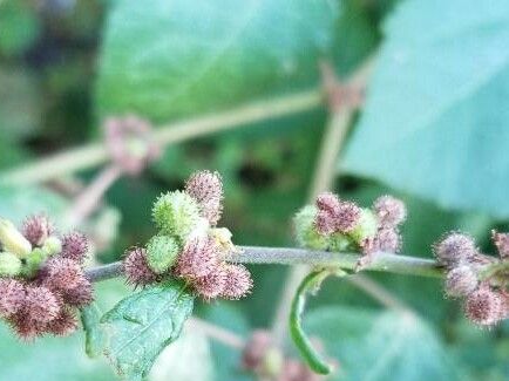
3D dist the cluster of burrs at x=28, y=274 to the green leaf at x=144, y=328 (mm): 17
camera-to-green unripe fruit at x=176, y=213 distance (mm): 154
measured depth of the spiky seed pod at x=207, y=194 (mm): 156
